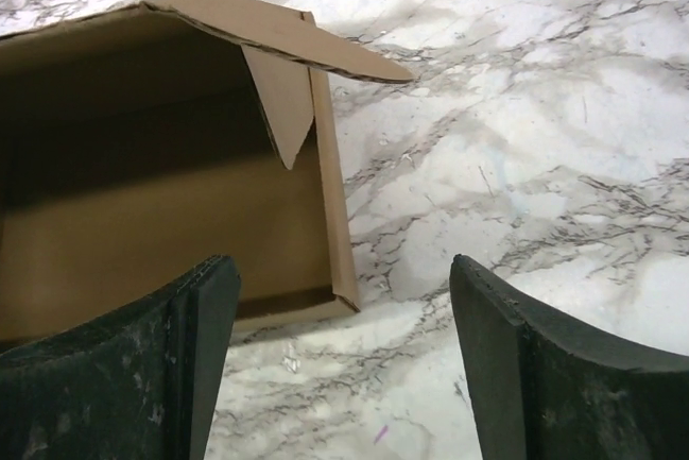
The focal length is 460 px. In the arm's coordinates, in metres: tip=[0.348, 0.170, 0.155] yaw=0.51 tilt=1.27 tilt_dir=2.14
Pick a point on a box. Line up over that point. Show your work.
Box: pixel (101, 172)
Going straight down, the gripper lands at: (389, 326)
Gap right in the image ≈ -0.209 m
Gap up in the image ≈ 0.114 m
Image right, in the arm's axes = (cos(yaw), sin(yaw)) = (cos(0.51), sin(0.51)) = (0.873, 0.488)
Image up, in the arm's axes = (-sin(yaw), cos(yaw)) = (-0.488, 0.873)
Move = gap right * image right + gap up * image up = -0.209 * (0.873, 0.488) + 0.114 * (-0.488, 0.873) = (-0.238, -0.002) m
New position = tip + move = (0.348, 0.170) + (-0.238, -0.002) = (0.110, 0.168) m
Distance to move = sqrt((-0.238)^2 + (-0.002)^2) = 0.238 m
Lined up already (within 0.02 m)? 0.238 >= 0.02, so no
